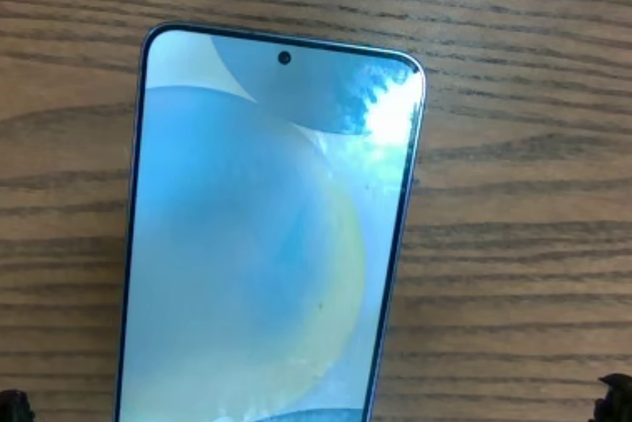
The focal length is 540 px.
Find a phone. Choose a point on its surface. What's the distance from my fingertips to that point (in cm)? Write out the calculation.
Where the fingertips would meet: pixel (292, 421), depth ≈ 9.5 cm
Phone: pixel (275, 135), depth ≈ 14.4 cm
Forward = object depth - fingertip depth = 14.4 - 9.5 = 4.9 cm
Right of the fingertips ≈ -0.5 cm
Down from the fingertips ≈ -5.8 cm
Straight-line distance = √(forward² + right² + down²) = √(4.9² + (-0.5)² + (-5.8)²) = 7.6 cm
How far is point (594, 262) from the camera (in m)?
0.159
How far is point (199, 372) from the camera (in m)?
0.156
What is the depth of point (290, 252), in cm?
14.9
